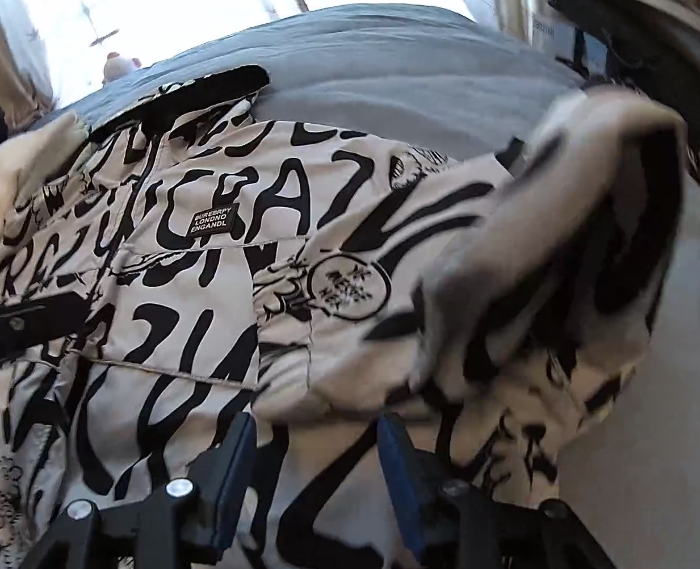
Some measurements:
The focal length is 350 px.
whether the point at (316, 202) is farther from the viewer than the point at (390, 545) yep
Give an estimate of the distance between the point at (594, 386) and the point at (277, 321). Use centimetres. Round it. About 16 cm apart.
Find the distance between the point at (277, 321) and the camera. Use centimetres. Round it. Close to 19 cm.
Depth estimate for the point at (281, 337), please. Use centimetres. Round it. The depth is 18 cm.
which one closer to camera, the point at (594, 386) or the point at (276, 380)? It's the point at (594, 386).
Estimate depth: the point at (529, 102). Use centimetres. Round it. The depth is 37 cm.
How far do you reckon the point at (316, 202) is from the point at (276, 380) in centimetres? Round it. About 14 cm, straight-line.
If I drew a straight line from the point at (281, 337) to the point at (390, 545), how long would it be in centimetres? Round it. Looks like 12 cm.
